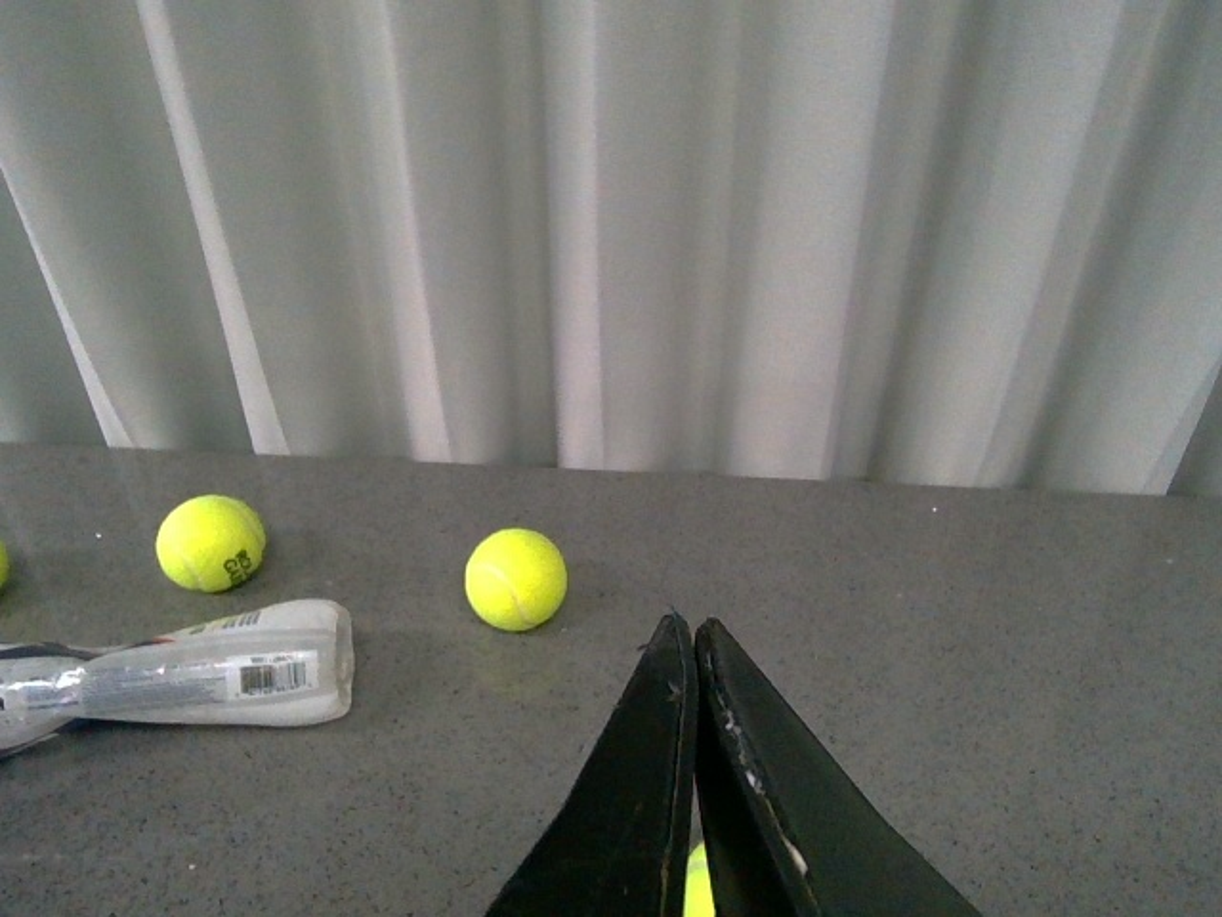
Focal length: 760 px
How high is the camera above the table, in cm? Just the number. 35.5
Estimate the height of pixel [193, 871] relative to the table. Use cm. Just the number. 0.0
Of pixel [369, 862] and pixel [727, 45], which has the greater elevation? pixel [727, 45]
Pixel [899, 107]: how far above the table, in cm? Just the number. 31.3
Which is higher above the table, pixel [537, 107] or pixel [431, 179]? pixel [537, 107]
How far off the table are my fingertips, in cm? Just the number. 28.6
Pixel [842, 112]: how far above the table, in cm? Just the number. 30.9
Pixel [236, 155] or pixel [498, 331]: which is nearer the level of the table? pixel [498, 331]
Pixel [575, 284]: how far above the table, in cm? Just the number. 17.4
